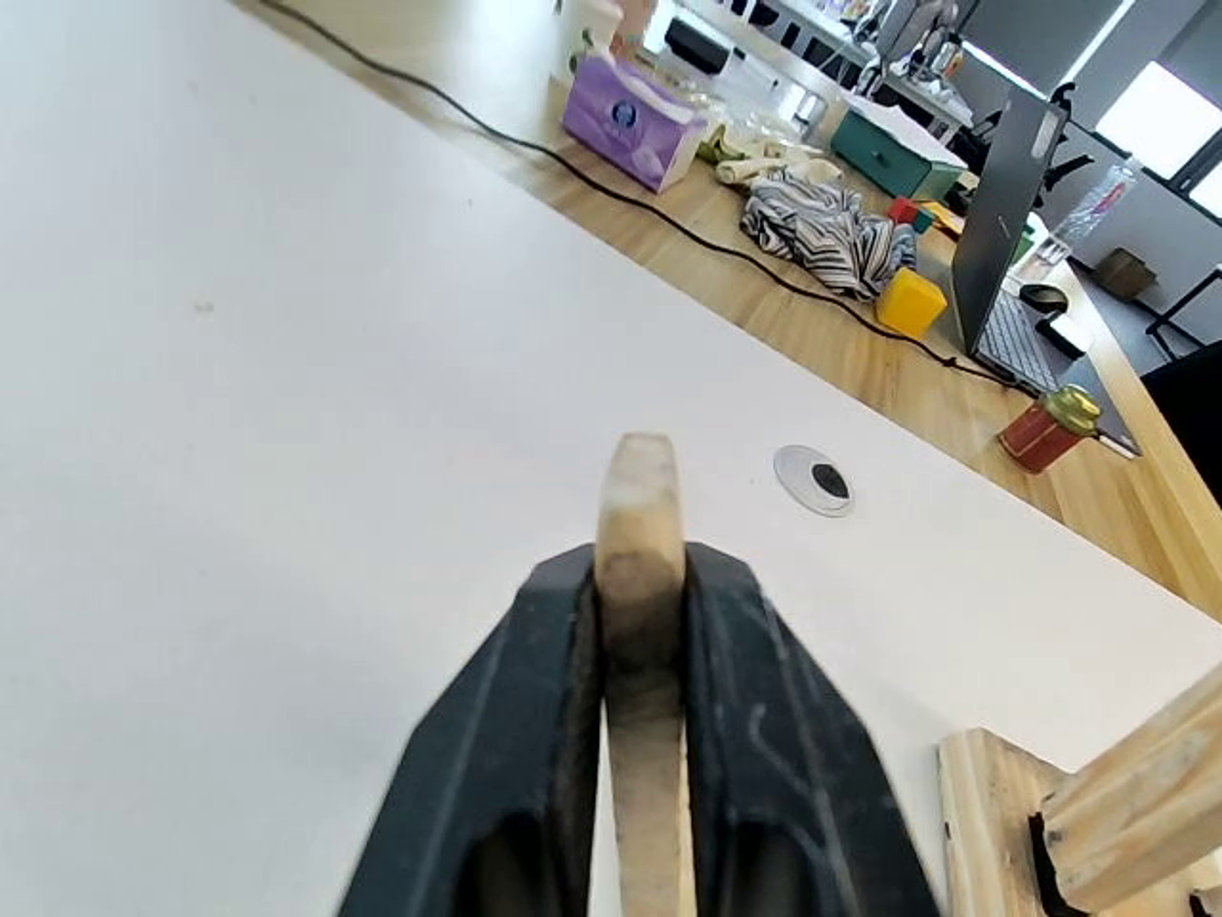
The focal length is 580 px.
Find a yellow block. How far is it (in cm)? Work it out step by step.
Position in the image: (909, 304)
Edge pixels: (888, 289), (933, 321)
Size in the image = sqrt((933 - 888)^2 + (321 - 289)^2) = 55 px
Real size ≈ 6.2 cm
Distance = focal length * real size / size in the image = 580 * 6.2 / 55 = 65.4 cm
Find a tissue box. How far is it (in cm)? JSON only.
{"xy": [617, 113], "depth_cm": 58.9}
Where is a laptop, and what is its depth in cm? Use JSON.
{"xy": [1033, 134], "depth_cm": 64.4}
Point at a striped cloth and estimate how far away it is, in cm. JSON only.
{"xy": [808, 224], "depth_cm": 66.0}
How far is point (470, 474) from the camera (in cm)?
27.4
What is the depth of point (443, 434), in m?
0.283
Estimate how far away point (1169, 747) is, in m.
0.195
